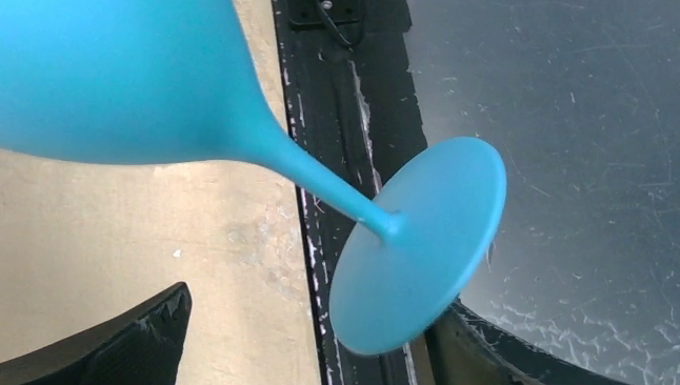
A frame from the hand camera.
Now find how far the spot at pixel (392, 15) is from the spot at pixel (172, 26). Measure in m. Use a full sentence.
A straight line from the spot at pixel (172, 26) to the spot at pixel (392, 15) would be 0.371 m long.

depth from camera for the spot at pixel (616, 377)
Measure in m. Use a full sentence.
The spot at pixel (616, 377) appears at a camera distance of 0.340 m.

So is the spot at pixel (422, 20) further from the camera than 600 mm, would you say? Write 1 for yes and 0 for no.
0

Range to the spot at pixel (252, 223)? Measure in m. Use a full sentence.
Along the camera's viewing axis, the spot at pixel (252, 223) is 0.357 m out.

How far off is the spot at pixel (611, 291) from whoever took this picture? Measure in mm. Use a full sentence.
Along the camera's viewing axis, the spot at pixel (611, 291) is 362 mm out.

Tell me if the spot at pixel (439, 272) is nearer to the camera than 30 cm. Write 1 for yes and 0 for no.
1

